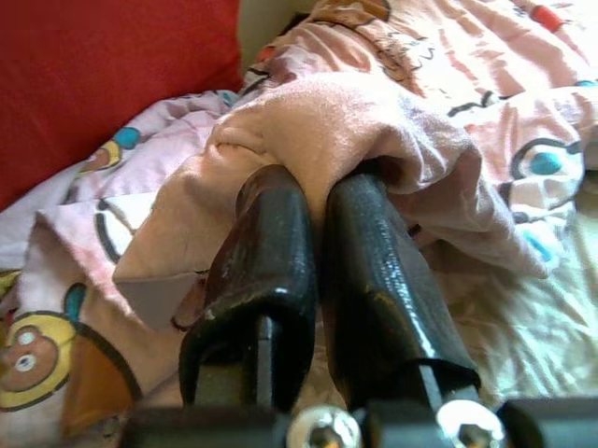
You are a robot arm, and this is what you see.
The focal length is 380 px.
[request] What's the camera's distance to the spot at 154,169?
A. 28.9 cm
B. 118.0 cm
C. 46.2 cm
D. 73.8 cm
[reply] C
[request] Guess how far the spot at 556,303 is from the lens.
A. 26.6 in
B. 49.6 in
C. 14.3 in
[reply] C
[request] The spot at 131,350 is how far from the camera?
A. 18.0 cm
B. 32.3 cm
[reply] B
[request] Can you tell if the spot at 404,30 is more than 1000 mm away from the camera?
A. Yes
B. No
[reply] B
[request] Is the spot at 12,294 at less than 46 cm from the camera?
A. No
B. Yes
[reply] B
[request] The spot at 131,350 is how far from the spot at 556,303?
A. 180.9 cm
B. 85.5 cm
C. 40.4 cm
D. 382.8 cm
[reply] C
